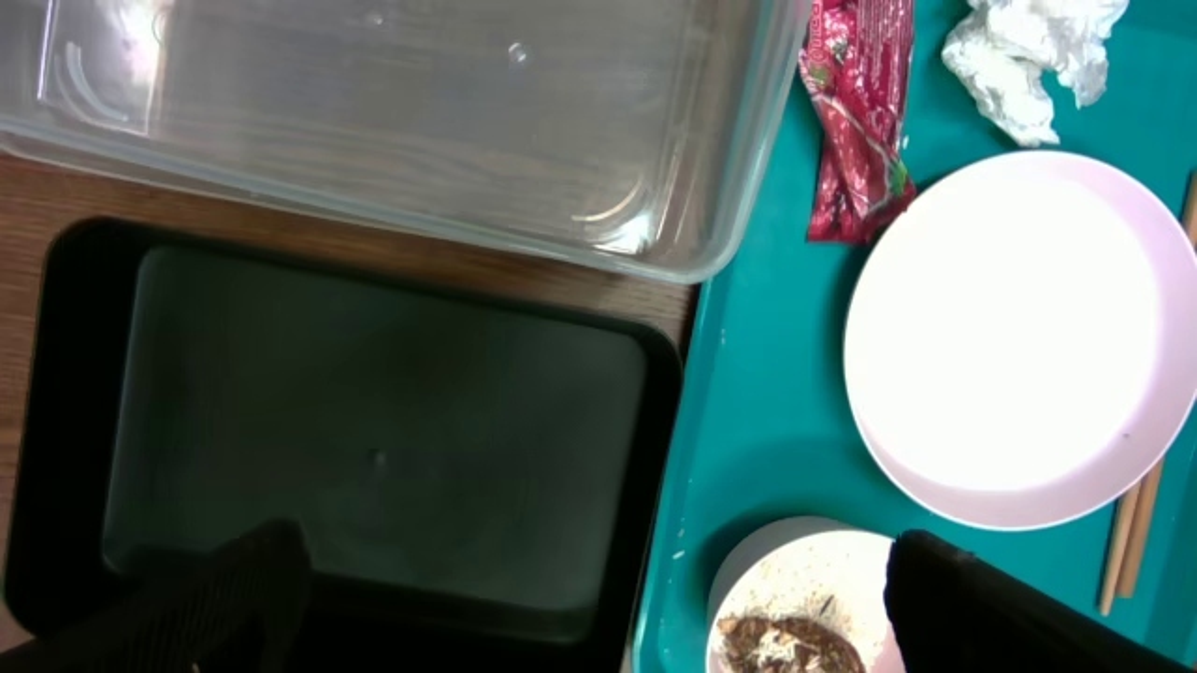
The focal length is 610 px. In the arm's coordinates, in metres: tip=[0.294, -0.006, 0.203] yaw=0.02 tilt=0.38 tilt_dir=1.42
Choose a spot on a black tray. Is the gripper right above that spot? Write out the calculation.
Black tray: at (438, 421)
Spot straight below the gripper: (568, 372)
Error right in the image ≈ -0.065 m
Error up in the image ≈ -0.025 m
Image right, in the arm's axes = (cos(yaw), sin(yaw)) = (cos(0.02), sin(0.02)) = (1.000, 0.020)
Image up, in the arm's axes = (-sin(yaw), cos(yaw)) = (-0.020, 1.000)
Move = error right × image right + error up × image up = -0.065 × (1.000, 0.020) + (-0.025) × (-0.020, 1.000) = (-0.065, -0.026) m
Goal = tip + move = (0.294, -0.006) + (-0.065, -0.026) = (0.229, -0.032) m
Length of the move = √((-0.065)² + (-0.026)²) = 0.070 m
Lined up (within 0.02 m)? 0.070 ≥ 0.02, so no
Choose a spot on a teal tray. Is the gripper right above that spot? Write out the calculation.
Teal tray: at (771, 460)
Spot straight below the gripper: (568, 372)
Error right in the image ≈ 0.105 m
Error up in the image ≈ -0.045 m
Image right, in the arm's axes = (cos(yaw), sin(yaw)) = (cos(0.02), sin(0.02)) = (1.000, 0.020)
Image up, in the arm's axes = (-sin(yaw), cos(yaw)) = (-0.020, 1.000)
Move = error right × image right + error up × image up = 0.105 × (1.000, 0.020) + (-0.045) × (-0.020, 1.000) = (0.106, -0.043) m
Goal = tip + move = (0.294, -0.006) + (0.106, -0.043) = (0.400, -0.049) m
Length of the move = √(0.106² + (-0.043)²) = 0.114 m
Lined up (within 0.02 m)? 0.114 ≥ 0.02, so no
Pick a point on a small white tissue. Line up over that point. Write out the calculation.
Small white tissue: at (1020, 38)
Spot straight below the gripper: (568, 372)
Error right in the image ≈ 0.201 m
Error up in the image ≈ 0.157 m
Image right, in the arm's axes = (cos(yaw), sin(yaw)) = (cos(0.02), sin(0.02)) = (1.000, 0.020)
Image up, in the arm's axes = (-sin(yaw), cos(yaw)) = (-0.020, 1.000)
Move = error right × image right + error up × image up = 0.201 × (1.000, 0.020) + 0.157 × (-0.020, 1.000) = (0.198, 0.161) m
Goal = tip + move = (0.294, -0.006) + (0.198, 0.161) = (0.492, 0.155) m
Length of the move = √(0.198² + 0.161²) = 0.255 m
Lined up already (within 0.02 m)? 0.255 ≥ 0.02, so no
